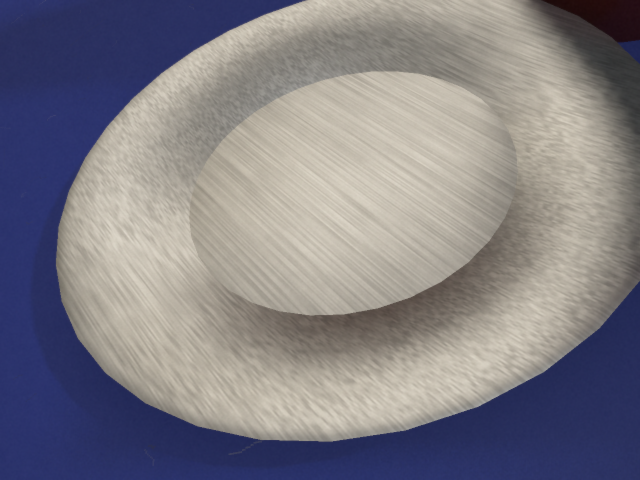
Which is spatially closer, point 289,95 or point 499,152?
point 499,152

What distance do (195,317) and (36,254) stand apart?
9.5 centimetres

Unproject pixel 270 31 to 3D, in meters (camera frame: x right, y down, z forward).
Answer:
(-0.024, -0.099, 0.301)

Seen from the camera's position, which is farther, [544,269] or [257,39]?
[257,39]

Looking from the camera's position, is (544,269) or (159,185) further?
(159,185)

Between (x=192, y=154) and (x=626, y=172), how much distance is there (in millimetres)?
167

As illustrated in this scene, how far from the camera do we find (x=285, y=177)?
25.1 cm

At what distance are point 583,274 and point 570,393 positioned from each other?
33mm

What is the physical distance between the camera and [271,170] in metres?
0.256

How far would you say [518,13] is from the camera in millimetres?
263

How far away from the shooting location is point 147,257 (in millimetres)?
232

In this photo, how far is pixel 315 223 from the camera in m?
0.232

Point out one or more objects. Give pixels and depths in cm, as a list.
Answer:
- plate [358, 215]: 22.9 cm

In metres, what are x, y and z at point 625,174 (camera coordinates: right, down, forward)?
(0.096, -0.021, 0.199)

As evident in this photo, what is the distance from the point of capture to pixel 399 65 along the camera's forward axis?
0.911 feet

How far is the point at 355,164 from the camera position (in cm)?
24.6

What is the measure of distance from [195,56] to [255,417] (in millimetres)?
189

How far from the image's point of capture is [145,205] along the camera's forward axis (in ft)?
0.824
